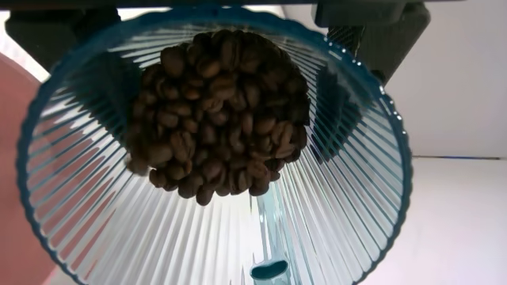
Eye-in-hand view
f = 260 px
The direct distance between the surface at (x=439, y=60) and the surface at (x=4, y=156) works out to 48.5cm.
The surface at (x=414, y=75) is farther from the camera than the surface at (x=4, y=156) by 23.4cm.
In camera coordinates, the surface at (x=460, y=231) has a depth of 32.6cm.
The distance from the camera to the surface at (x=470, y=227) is 32.6cm.
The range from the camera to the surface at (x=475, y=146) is 41.2cm.
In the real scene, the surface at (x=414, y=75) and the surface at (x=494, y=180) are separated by 19.3cm, point to point.
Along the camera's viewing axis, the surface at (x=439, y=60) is 36.6cm out.
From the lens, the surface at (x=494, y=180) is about 37.4cm away.
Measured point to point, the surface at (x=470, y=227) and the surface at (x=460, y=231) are 1.5cm apart.
